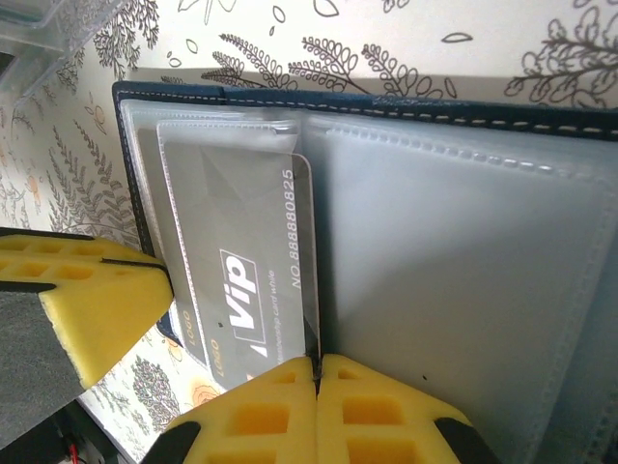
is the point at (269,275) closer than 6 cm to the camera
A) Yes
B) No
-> B)
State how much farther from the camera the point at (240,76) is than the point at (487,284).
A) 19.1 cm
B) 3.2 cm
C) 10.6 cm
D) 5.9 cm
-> B)
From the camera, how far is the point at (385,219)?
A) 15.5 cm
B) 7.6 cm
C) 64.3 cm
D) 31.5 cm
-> B)
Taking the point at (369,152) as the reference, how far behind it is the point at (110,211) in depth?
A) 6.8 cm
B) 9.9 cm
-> B)
